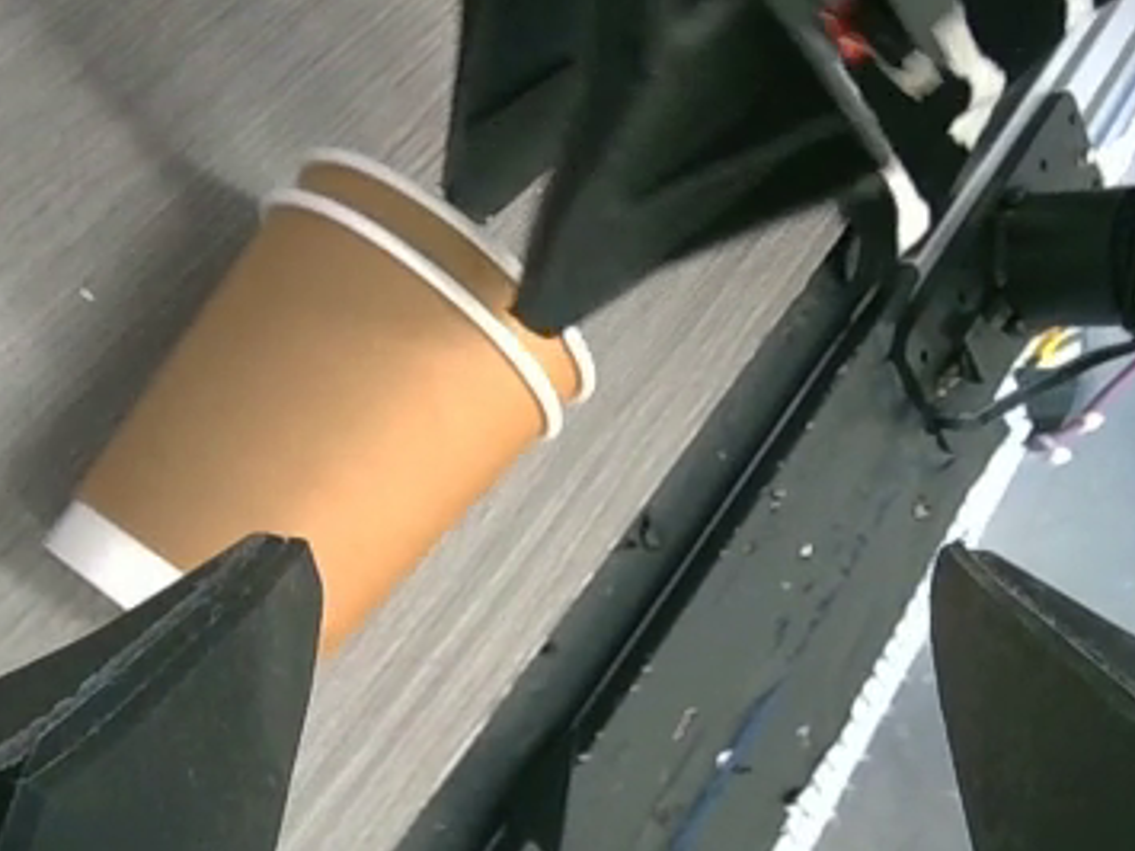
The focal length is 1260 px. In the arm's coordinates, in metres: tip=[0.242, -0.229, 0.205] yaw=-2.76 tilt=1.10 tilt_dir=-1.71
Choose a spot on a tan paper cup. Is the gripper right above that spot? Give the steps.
Tan paper cup: pixel (359, 385)
Where the gripper would land: (101, 503)
Gap right in the picture ≈ 0.038 m
Gap up in the picture ≈ 0.024 m
Picture right, in the arm's axes = (cos(yaw), sin(yaw)) = (cos(-2.76), sin(-2.76)) = (-0.928, -0.372)
Picture up, in the arm's axes = (-sin(yaw), cos(yaw)) = (0.372, -0.928)
Move = gap right × picture right + gap up × picture up = 0.038 × (-0.928, -0.372) + 0.024 × (0.372, -0.928) = (-0.026, -0.036) m
Target = tip + move = (0.242, -0.229) + (-0.026, -0.036) = (0.216, -0.265) m
Distance to move = √((-0.026)² + (-0.036)²) = 0.044 m
Lined up (within 0.02 m)? 0.044 ≥ 0.02, so no
